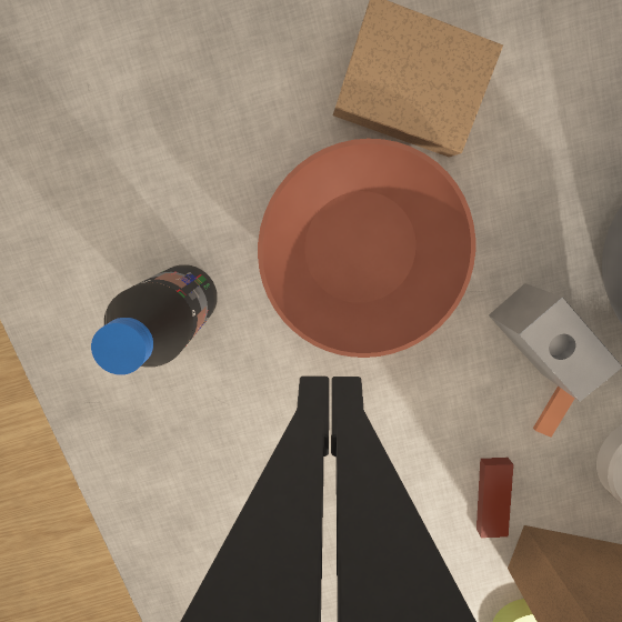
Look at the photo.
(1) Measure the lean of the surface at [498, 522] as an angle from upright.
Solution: 90°.
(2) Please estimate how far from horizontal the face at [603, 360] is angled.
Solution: 0°.
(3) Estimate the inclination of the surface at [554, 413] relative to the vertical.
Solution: 90°.
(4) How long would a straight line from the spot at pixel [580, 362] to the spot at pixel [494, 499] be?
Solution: 16 cm.
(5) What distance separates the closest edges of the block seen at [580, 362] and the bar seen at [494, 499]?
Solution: 9 cm.
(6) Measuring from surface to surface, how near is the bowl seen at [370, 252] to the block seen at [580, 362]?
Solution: 5 cm.
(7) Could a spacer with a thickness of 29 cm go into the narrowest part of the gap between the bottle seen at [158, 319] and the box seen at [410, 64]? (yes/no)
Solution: No.
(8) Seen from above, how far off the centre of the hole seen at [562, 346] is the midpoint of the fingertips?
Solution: 20 cm.
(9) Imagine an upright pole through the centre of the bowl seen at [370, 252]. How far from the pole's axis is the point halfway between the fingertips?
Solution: 4 cm.
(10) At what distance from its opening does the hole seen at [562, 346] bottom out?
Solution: 1 cm.
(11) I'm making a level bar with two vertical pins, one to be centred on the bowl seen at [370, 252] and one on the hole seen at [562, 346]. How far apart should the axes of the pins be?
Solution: 16 cm.
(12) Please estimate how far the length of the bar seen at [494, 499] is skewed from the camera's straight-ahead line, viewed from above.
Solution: 1°.
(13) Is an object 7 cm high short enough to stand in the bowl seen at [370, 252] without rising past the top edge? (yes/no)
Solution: No.
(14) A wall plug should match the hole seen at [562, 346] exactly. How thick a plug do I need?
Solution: 2 cm.
